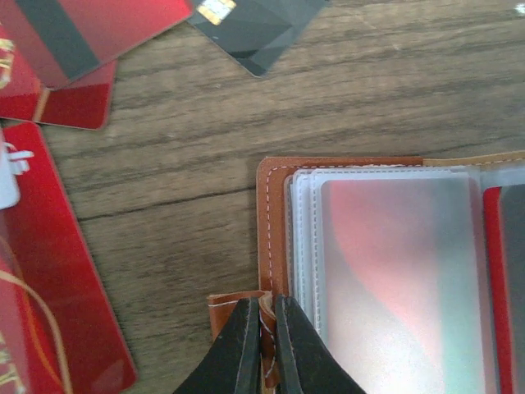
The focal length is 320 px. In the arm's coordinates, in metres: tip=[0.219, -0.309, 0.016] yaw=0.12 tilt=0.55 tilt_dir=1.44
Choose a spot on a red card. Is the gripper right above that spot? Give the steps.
Red card: at (61, 332)
Going straight down, the gripper lands at: (267, 317)
Gap right in the image ≈ -0.060 m
Gap up in the image ≈ -0.005 m
Image right, in the arm's axes = (cos(yaw), sin(yaw)) = (cos(0.12), sin(0.12)) = (0.993, 0.120)
Image up, in the arm's axes = (-sin(yaw), cos(yaw)) = (-0.120, 0.993)
Move = gap right × image right + gap up × image up = -0.060 × (0.993, 0.120) + (-0.005) × (-0.120, 0.993) = (-0.059, -0.012) m
Target = tip + move = (0.219, -0.309) + (-0.059, -0.012) = (0.160, -0.321) m
Distance to move = √((-0.059)² + (-0.012)²) = 0.060 m
Lined up (within 0.02 m)? 0.060 ≥ 0.02, so no
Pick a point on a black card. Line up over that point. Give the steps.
Black card: at (254, 30)
Going straight down, the gripper lands at: (267, 317)
Gap right in the image ≈ -0.003 m
Gap up in the image ≈ 0.094 m
Image right, in the arm's axes = (cos(yaw), sin(yaw)) = (cos(0.12), sin(0.12)) = (0.993, 0.120)
Image up, in the arm's axes = (-sin(yaw), cos(yaw)) = (-0.120, 0.993)
Move = gap right × image right + gap up × image up = -0.003 × (0.993, 0.120) + 0.094 × (-0.120, 0.993) = (-0.014, 0.093) m
Target = tip + move = (0.219, -0.309) + (-0.014, 0.093) = (0.205, -0.216) m
Distance to move = √((-0.014)² + 0.093²) = 0.094 m
Lined up already (within 0.02 m)? 0.094 ≥ 0.02, so no
